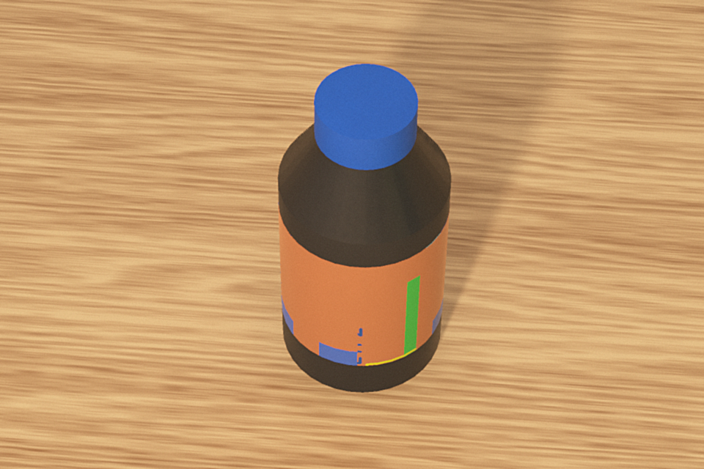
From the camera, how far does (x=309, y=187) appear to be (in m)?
0.57

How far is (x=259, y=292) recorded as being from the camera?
65.3 cm

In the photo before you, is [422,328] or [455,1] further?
[455,1]

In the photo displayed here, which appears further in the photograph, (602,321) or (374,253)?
(602,321)

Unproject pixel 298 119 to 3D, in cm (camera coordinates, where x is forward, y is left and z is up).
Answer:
(70.3, 1.9, 4.1)

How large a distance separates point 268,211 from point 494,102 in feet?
0.32

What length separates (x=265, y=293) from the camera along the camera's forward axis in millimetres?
653

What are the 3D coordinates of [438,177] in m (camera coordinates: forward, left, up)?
(0.578, -0.026, 0.017)

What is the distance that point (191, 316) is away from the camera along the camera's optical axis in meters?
0.65

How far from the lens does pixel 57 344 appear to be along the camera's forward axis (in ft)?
2.10

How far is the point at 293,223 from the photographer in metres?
0.58

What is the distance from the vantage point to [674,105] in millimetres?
709

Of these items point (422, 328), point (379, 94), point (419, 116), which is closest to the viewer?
point (379, 94)

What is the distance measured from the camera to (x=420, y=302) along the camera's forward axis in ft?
1.97

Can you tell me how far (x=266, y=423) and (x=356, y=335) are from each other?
1.72 inches

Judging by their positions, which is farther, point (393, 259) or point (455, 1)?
point (455, 1)

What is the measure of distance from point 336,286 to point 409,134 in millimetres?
57

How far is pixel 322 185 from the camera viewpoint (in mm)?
567

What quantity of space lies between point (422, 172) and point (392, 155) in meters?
0.02

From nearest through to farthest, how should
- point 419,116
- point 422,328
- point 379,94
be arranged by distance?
point 379,94 → point 422,328 → point 419,116

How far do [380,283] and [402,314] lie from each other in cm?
2.1

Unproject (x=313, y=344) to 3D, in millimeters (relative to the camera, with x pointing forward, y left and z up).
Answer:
(615, 12, -35)

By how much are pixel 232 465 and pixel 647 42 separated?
0.787ft
